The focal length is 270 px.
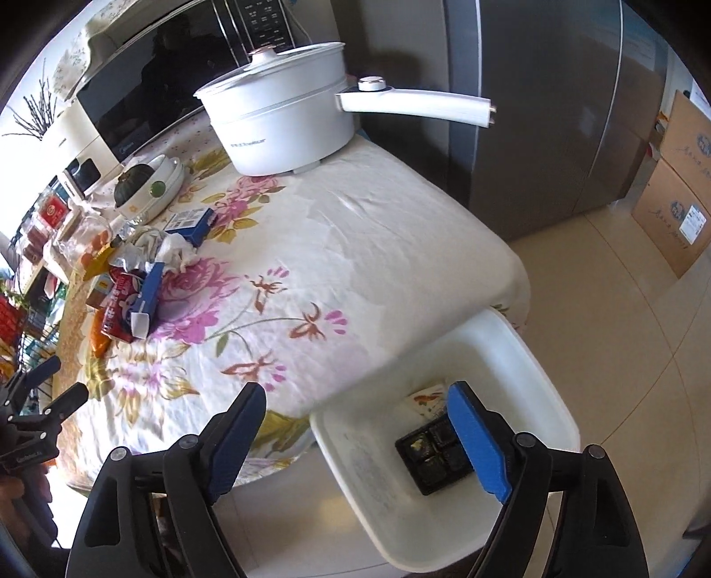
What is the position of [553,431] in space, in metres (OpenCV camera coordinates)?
(0.208, 0.126, 0.216)

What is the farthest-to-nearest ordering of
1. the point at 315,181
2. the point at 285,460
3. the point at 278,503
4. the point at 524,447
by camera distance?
1. the point at 278,503
2. the point at 315,181
3. the point at 285,460
4. the point at 524,447

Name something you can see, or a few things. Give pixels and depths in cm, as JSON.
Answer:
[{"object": "black tray", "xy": [432, 454], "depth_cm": 38.3}, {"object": "white bin", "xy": [550, 399], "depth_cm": 21.1}, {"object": "paper packet", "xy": [428, 397], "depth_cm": 43.5}]

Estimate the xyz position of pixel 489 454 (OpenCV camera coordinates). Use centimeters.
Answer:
(4.3, 4.6, 7.3)

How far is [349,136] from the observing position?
0.366 meters

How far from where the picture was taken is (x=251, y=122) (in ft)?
0.890

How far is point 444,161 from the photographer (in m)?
0.424

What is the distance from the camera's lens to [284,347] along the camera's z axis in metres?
0.230

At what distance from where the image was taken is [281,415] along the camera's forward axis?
0.661 ft

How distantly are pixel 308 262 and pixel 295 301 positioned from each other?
1.81 inches

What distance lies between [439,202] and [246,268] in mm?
231

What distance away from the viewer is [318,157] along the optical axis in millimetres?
349

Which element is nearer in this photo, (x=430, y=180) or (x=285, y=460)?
(x=285, y=460)

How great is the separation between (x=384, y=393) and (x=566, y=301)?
48.4 centimetres

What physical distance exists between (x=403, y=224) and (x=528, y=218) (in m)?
0.425

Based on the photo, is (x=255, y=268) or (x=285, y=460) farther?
(x=285, y=460)

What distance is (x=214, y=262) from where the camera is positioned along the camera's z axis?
30.3cm

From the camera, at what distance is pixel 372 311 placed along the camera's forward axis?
0.232 metres
